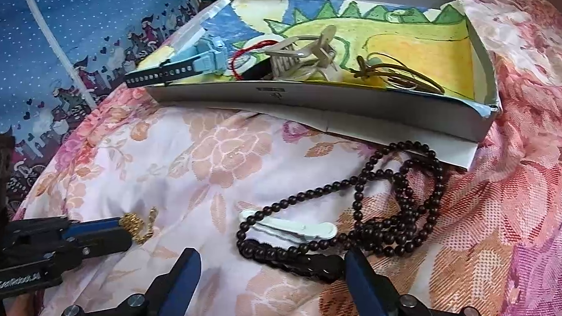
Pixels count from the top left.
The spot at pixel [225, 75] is 0.02 metres above the bed.
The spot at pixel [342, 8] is 0.05 metres above the bed.
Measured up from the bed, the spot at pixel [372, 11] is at 0.05 metres.
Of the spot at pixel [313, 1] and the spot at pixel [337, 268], the spot at pixel [313, 1] is higher.
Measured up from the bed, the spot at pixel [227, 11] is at 0.06 metres.
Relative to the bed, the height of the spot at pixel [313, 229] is 0.00 metres.
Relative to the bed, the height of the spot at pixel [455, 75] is 0.03 metres.
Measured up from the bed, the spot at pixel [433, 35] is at 0.05 metres.
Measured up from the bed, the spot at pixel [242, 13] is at 0.06 metres.
